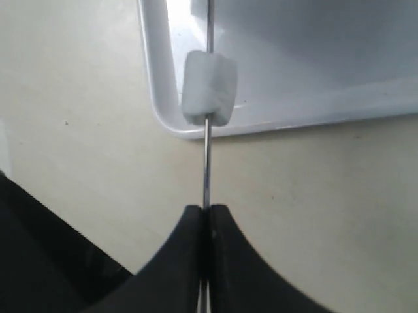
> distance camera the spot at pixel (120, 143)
approx. 263 millimeters
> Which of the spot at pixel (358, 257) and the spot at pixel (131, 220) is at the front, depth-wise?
the spot at pixel (358, 257)
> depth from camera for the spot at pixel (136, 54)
approx. 250 millimeters
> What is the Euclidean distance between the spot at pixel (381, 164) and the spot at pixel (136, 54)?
approx. 185 millimeters
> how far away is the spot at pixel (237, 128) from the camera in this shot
approx. 203 millimeters
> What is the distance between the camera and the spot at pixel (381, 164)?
approx. 173 millimeters
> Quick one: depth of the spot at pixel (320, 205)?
approx. 190 millimeters
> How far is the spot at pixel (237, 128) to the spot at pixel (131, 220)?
approx. 124 millimeters
